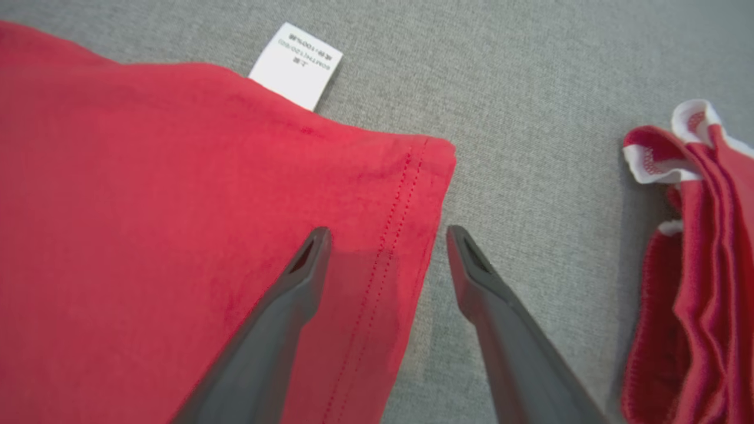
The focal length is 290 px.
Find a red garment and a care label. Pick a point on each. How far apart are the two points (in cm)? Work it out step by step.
Red garment: pixel (177, 175), depth ≈ 10.3 cm
Care label: pixel (297, 62), depth ≈ 11.4 cm
Difference in the image plane ≈ 6.1 cm
Depth difference = 11.4 - 10.3 = 1.1 cm
Total distance = √(difference in the image plane² + depth difference²) = √(6.1² + 1.1²) = 6.2 cm
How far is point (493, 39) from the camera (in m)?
0.15
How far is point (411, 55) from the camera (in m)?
0.14
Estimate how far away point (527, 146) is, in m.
0.14
